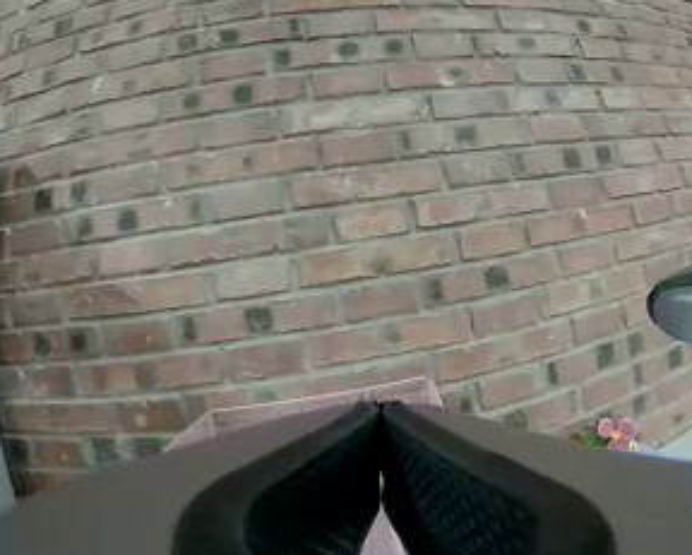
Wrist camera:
Q: Tell me the distance from the viewpoint to the spot at pixel x=157, y=412.
(A) 50.6 cm
(B) 32.7 cm
A: (A) 50.6 cm
Q: is the spot at pixel x=215, y=332 further away than 30 cm from cam
(A) Yes
(B) No
A: (A) Yes
Q: What depth would a depth sensor at the camera report for the spot at pixel x=517, y=380?
(A) 108.4 cm
(B) 52.9 cm
A: (B) 52.9 cm
